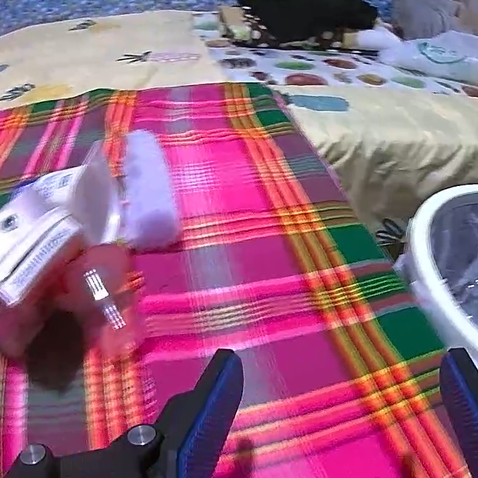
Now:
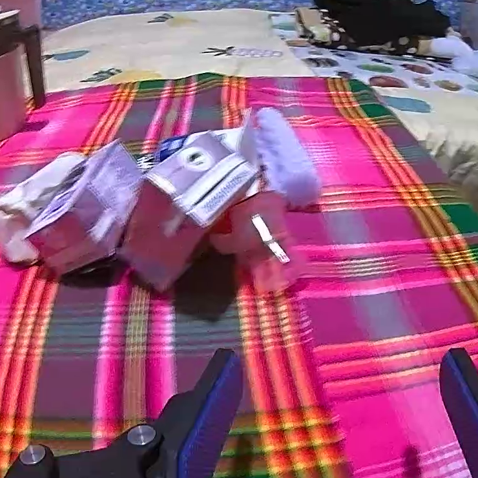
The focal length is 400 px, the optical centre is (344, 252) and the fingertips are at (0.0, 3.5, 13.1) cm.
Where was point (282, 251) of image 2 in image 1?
[118, 313]
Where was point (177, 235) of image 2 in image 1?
out of view
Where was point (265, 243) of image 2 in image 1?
[100, 305]
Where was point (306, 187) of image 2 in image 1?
[163, 225]
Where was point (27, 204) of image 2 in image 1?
out of view
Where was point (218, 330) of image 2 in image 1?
[65, 402]
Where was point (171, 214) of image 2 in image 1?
out of view
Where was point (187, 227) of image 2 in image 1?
[1, 305]
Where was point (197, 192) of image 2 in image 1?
[7, 264]
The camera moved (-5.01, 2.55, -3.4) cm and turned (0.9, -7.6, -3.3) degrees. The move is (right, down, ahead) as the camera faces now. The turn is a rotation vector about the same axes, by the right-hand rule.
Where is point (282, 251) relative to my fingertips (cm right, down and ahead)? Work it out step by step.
In image 1: (118, 313)
Lens distortion: too large to triangulate
Estimated depth ≈ 20.8 cm
Right of the camera = (x - centre x) · depth / focal length = (282 - 344) · 20.8 / 400 = -3.2 cm
Down from the camera = (y - centre y) · depth / focal length = (251 - 252) · 20.8 / 400 = -0.1 cm
Offset = (right, down, depth) - fingertips = (-3.2, -0.1, 20.8) - (0.0, 3.5, 13.1) = (-3.2, -3.6, 7.7) cm
Between the fingers? no
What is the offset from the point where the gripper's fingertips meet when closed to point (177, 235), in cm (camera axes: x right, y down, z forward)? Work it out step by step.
In image 1: out of view, so can't triangulate
Estimated depth ≈ 16.8 cm
Right of the camera ≈ -7.5 cm
Down from the camera ≈ -0.8 cm
Offset = (right, down, depth) - fingertips = (-7.5, -0.8, 16.8) - (0.0, 3.5, 13.1) = (-7.5, -4.3, 3.7) cm
Between the fingers? no
